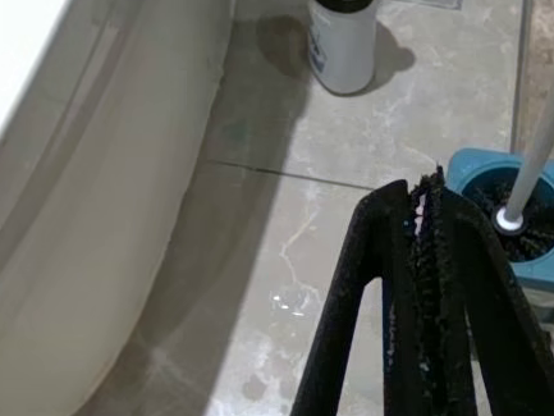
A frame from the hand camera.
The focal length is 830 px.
The z-distance from the camera to the spot at (467, 65) is 87.3 centimetres.
The z-distance from the camera to the spot at (346, 72) is 82.7 centimetres.
The z-distance from the camera to the spot at (216, 307) is 76.6 centimetres.
The z-distance from the camera to the spot at (288, 140) is 84.4 centimetres.
The z-distance from the camera to the spot at (506, 65) is 87.1 centimetres.
The z-distance from the camera to the spot at (19, 99) is 38.0 centimetres.
The spot at (40, 96) lies at roughly 39.9 centimetres from the camera.
The distance of the spot at (40, 96) from the spot at (506, 65) is about 59.8 centimetres.
